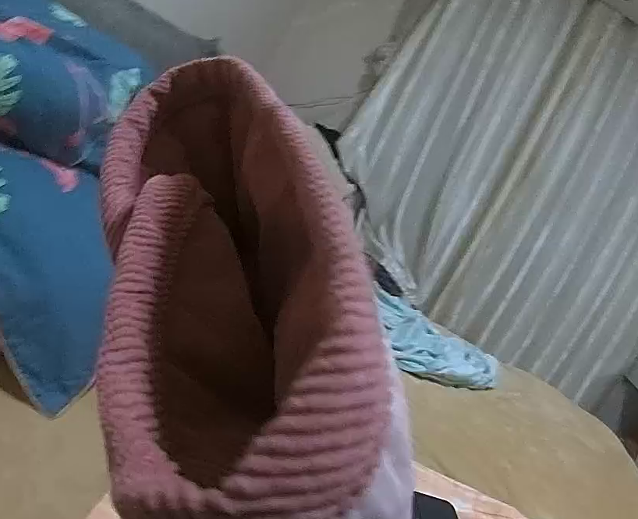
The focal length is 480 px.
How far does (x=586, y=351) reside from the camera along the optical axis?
2.616 m

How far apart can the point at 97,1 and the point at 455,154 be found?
2.046 metres

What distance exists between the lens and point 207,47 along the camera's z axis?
2.000 metres

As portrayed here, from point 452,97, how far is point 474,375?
1.932 m

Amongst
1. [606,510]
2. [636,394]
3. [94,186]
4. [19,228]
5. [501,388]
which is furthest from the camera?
[636,394]

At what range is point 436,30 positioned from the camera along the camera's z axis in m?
2.611

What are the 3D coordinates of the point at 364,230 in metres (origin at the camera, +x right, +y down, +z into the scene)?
(0.263, -0.171, 2.797)

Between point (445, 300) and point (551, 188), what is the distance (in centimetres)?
93.8

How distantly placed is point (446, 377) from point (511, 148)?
1892 millimetres

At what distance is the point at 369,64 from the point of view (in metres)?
2.816

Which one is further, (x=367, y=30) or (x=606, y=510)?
(x=367, y=30)

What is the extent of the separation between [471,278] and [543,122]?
3.400ft

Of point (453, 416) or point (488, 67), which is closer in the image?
point (453, 416)

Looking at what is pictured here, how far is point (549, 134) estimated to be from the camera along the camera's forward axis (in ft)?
8.346

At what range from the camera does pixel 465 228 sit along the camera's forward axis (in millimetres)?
2713

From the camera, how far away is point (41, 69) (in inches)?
22.34

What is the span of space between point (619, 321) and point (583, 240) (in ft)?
1.850

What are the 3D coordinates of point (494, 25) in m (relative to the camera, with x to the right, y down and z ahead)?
(1.019, -1.459, 2.533)

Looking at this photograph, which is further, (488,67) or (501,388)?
(488,67)

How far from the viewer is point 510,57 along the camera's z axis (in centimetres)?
253.8

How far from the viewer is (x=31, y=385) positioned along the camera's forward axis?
0.483 metres

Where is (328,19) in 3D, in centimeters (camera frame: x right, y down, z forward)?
(4.7, -158.2, 286.9)

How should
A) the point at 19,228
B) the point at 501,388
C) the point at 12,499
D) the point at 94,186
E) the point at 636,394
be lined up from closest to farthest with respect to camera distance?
the point at 12,499 → the point at 19,228 → the point at 94,186 → the point at 501,388 → the point at 636,394
